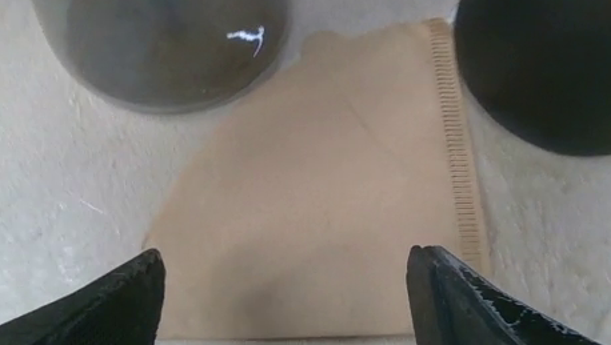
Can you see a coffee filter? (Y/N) Y.
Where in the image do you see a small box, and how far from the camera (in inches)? The camera can't see the small box from here.
